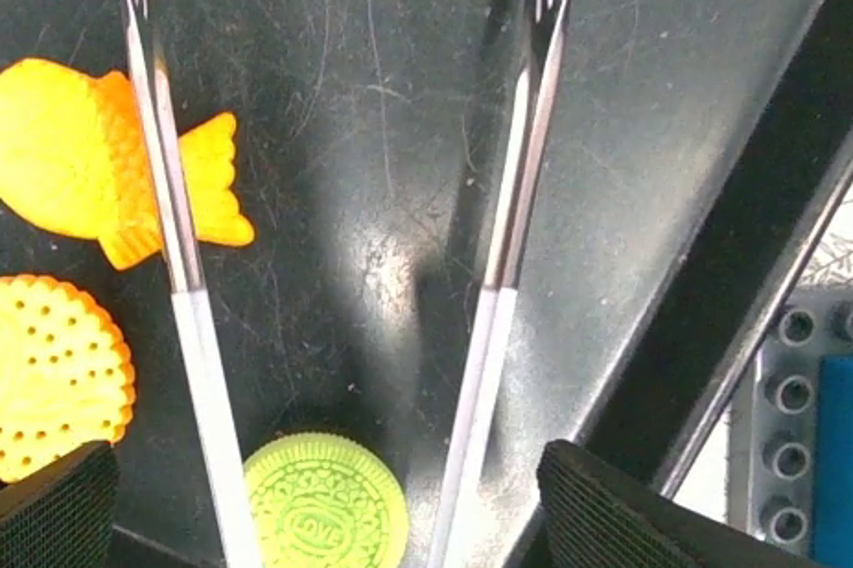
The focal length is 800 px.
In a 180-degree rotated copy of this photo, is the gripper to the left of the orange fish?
yes
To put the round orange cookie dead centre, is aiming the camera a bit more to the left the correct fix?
yes
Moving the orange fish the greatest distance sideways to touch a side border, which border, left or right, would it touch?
right
